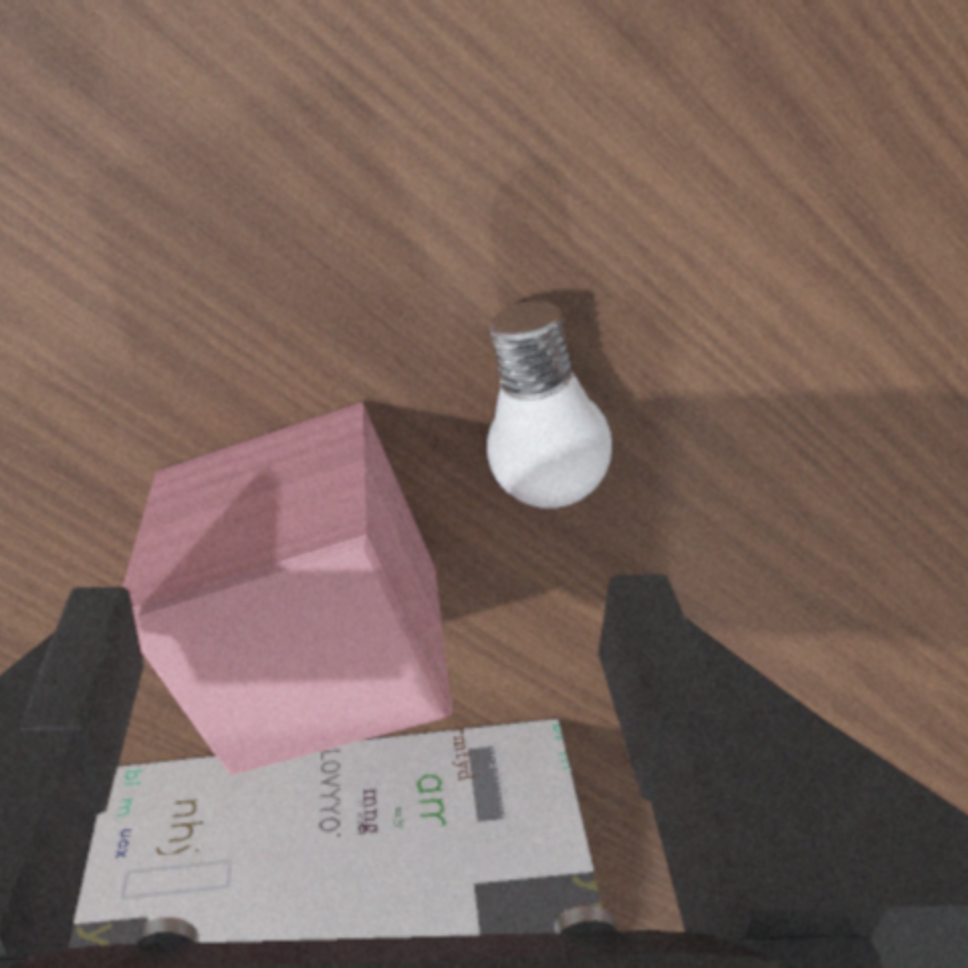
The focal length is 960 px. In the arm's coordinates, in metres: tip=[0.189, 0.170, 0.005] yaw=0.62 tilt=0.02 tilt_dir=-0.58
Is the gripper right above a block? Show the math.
Block: pixel (289, 593)
Where the gripper would land: (369, 580)
Error right in the picture ≈ -0.012 m
Error up in the picture ≈ -0.003 m
Picture right, in the arm's axes = (cos(yaw), sin(yaw)) = (cos(0.62), sin(0.62)) = (0.814, 0.581)
Picture up, in the arm's axes = (-sin(yaw), cos(yaw)) = (-0.581, 0.814)
Move = error right * picture right + error up * picture up = -0.012 * (0.814, 0.581) + (-0.003) * (-0.581, 0.814) = (-0.008, -0.009) m
New position = tip + move = (0.189, 0.170) + (-0.008, -0.009) = (0.181, 0.161) m
Length of the move = sqrt((-0.008)^2 + (-0.009)^2) = 0.012 m
Lined up (within 0.02 m)? 0.012 < 0.02, so yes
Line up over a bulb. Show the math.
Bulb: pixel (543, 412)
Where the gripper would land: (369, 580)
Error right in the picture ≈ 0.028 m
Error up in the picture ≈ 0.014 m
Picture right, in the arm's axes = (cos(yaw), sin(yaw)) = (cos(0.62), sin(0.62)) = (0.814, 0.581)
Picture up, in the arm's axes = (-sin(yaw), cos(yaw)) = (-0.581, 0.814)
Move = error right * picture right + error up * picture up = 0.028 * (0.814, 0.581) + 0.014 * (-0.581, 0.814) = (0.015, 0.028) m
New position = tip + move = (0.189, 0.170) + (0.015, 0.028) = (0.204, 0.198) m
Length of the move = sqrt(0.015^2 + 0.028^2) = 0.032 m
Lined up before the move (within 0.02 m)? 0.032 >= 0.02, so no
